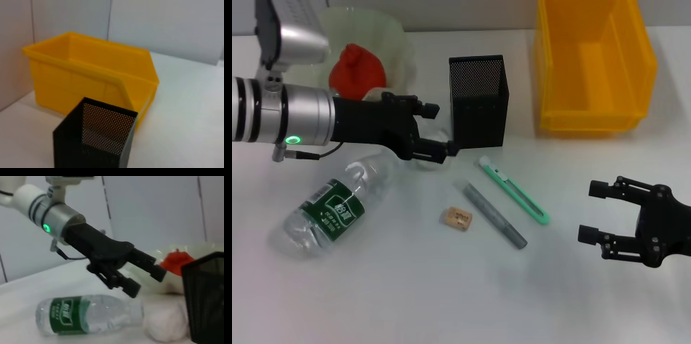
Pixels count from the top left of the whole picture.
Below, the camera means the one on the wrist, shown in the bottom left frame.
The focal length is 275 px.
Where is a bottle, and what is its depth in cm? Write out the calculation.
Location: (87, 314)
Endpoints: (35, 318), (142, 311)
Span in pixels = sqrt((142 - 35)^2 + (318 - 311)^2) = 107 px
Real span: about 17.5 cm
Depth = focal length * real span / span in pixels = 275 * 17.5 / 107 = 45.0 cm
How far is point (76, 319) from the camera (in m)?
0.435
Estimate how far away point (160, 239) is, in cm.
79.2
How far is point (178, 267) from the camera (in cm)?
53.6
